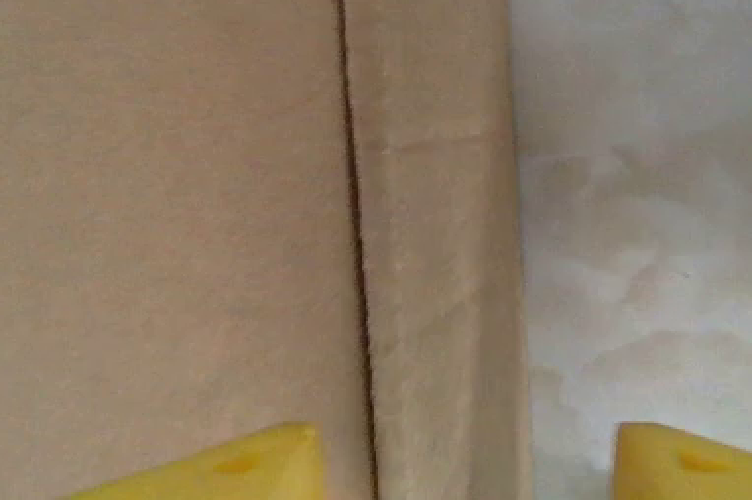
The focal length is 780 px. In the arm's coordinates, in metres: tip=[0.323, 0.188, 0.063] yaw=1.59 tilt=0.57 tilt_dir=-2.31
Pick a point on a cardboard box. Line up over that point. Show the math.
Cardboard box: pixel (174, 130)
Where the gripper would land: (589, 345)
Error right in the image ≈ -0.043 m
Error up in the image ≈ 0.040 m
Image right, in the arm's axes = (cos(yaw), sin(yaw)) = (cos(1.59), sin(1.59)) = (-0.019, 1.000)
Image up, in the arm's axes = (-sin(yaw), cos(yaw)) = (-1.000, -0.019)
Move = error right × image right + error up × image up = -0.043 × (-0.019, 1.000) + 0.040 × (-1.000, -0.019) = (-0.039, -0.044) m
New position = tip + move = (0.323, 0.188) + (-0.039, -0.044) = (0.284, 0.144) m
Distance to move = √((-0.039)² + (-0.044)²) = 0.059 m
Lined up before the move (within 0.02 m)? 0.059 ≥ 0.02, so no
